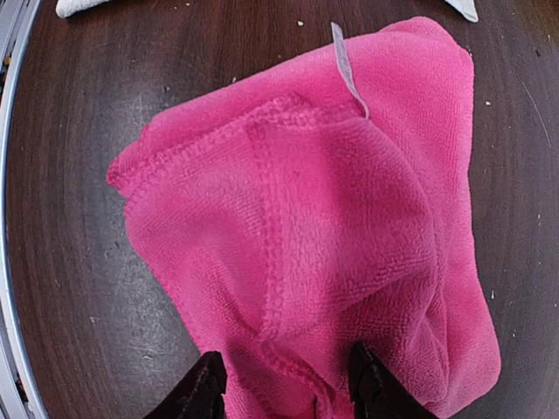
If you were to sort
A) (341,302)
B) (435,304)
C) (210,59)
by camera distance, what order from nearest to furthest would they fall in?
(341,302), (435,304), (210,59)

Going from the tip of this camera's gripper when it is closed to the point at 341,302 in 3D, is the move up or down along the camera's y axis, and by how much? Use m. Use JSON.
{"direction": "up", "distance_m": 0.027}

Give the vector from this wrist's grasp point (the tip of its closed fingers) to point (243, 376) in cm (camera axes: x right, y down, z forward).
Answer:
(-1.8, 1.6, 1.6)

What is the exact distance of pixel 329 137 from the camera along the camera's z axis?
84 mm

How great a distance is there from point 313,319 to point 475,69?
181 mm

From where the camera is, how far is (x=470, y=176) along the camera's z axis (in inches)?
5.77

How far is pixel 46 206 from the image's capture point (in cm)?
11.8

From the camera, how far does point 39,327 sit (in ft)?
0.379

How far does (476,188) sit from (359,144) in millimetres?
109

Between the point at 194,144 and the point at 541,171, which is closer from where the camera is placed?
the point at 194,144

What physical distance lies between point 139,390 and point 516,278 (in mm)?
239

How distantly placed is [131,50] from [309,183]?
0.119 metres

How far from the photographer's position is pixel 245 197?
0.093 m

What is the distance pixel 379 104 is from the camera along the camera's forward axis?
105 mm

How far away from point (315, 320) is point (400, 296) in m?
0.030

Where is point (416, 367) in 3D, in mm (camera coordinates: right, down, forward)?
(48, 57, 89)

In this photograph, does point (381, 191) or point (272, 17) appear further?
point (272, 17)

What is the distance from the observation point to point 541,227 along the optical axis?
0.156m

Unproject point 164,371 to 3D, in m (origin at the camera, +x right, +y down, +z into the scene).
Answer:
(-0.060, 0.082, 0.125)

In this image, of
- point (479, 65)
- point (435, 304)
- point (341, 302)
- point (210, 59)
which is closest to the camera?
point (341, 302)

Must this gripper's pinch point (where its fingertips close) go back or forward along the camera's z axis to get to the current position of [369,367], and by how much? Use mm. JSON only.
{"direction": "back", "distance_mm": 17}

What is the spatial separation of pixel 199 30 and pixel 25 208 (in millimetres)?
132

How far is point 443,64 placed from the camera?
103 mm

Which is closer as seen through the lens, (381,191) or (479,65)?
(381,191)

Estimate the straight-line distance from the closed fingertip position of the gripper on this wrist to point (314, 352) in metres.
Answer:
0.011

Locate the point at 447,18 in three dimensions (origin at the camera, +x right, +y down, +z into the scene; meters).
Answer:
(0.109, -0.126, 0.148)

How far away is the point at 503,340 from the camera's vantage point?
0.151m
